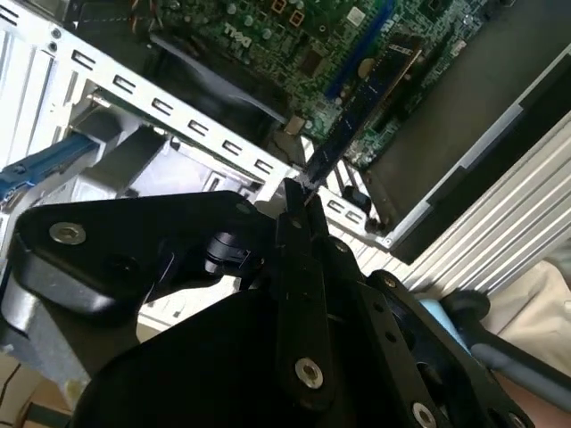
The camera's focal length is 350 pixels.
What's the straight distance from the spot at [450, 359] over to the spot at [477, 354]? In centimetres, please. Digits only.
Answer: 45.1
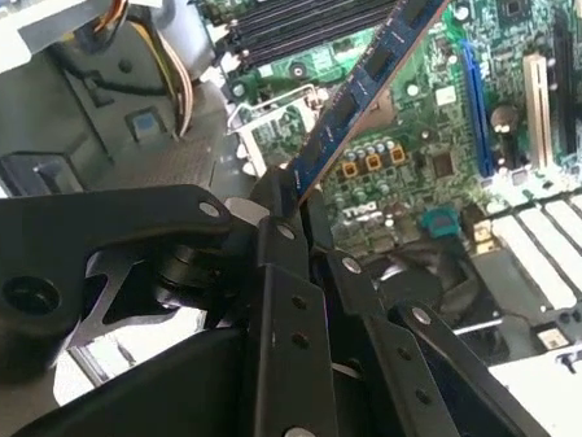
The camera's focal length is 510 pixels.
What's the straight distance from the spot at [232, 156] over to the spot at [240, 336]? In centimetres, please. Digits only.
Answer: 26.9
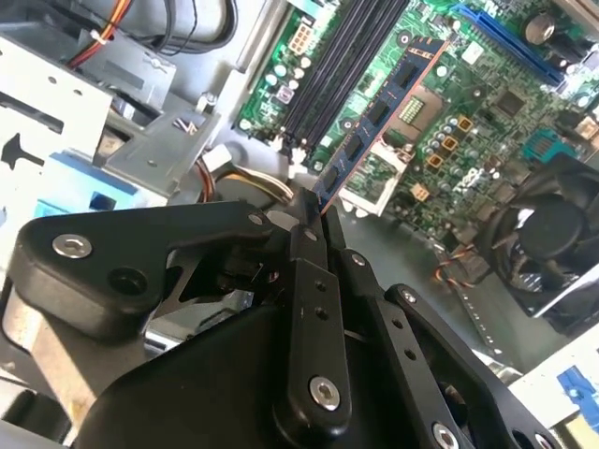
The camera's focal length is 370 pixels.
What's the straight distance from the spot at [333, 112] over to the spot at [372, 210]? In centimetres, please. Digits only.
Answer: 9.0
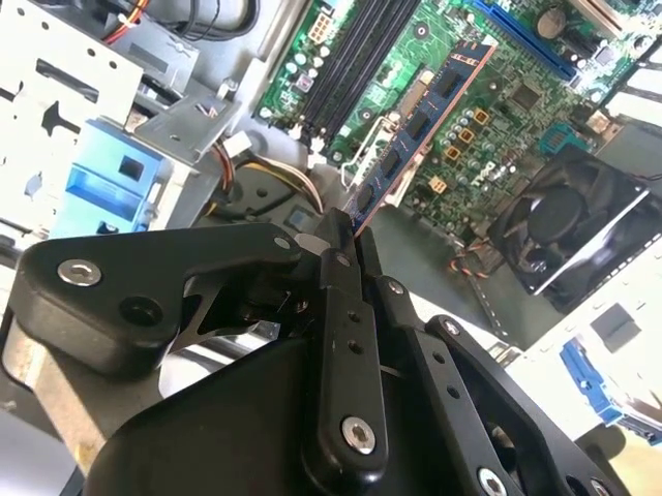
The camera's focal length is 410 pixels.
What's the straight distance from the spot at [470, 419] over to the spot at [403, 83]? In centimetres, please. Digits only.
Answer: 31.1
